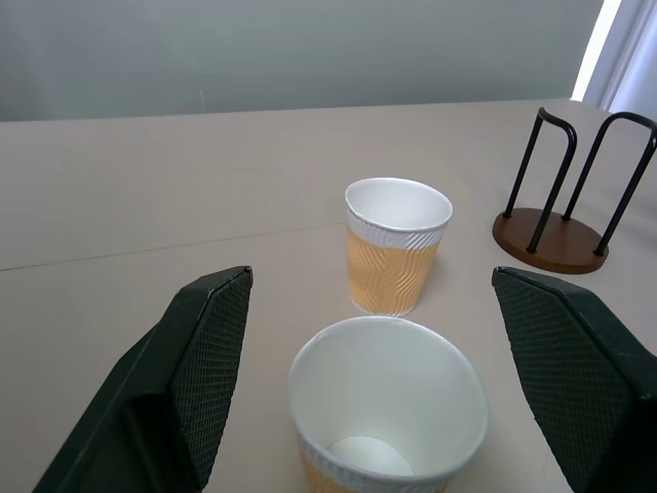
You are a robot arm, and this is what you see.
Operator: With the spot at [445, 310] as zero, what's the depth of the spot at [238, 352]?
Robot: Roughly -20.5cm.
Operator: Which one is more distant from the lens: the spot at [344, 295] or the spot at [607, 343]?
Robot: The spot at [344, 295], I'd say.
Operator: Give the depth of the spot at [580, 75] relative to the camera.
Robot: The depth is 86.7cm.
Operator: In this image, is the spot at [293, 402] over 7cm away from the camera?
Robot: yes
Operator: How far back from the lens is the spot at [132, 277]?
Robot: Somewhere near 31.9cm.
